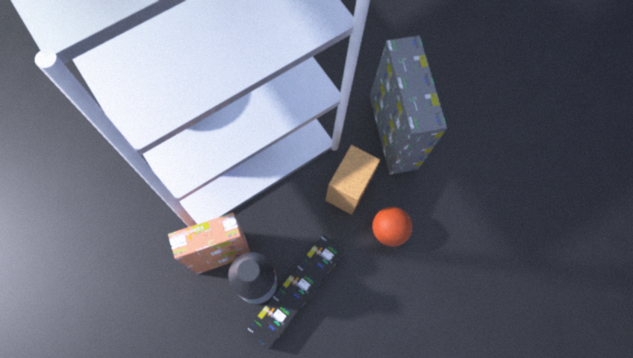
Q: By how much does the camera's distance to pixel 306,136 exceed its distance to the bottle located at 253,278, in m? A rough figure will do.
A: 0.23 m.
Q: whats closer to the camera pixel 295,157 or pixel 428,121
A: Pixel 428,121.
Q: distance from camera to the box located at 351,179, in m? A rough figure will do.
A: 0.82 m.
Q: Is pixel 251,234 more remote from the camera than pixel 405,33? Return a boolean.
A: False
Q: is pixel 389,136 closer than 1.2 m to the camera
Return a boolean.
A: True
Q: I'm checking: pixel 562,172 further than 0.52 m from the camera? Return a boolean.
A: True
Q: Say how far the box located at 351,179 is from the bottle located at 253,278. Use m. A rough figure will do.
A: 0.23 m.
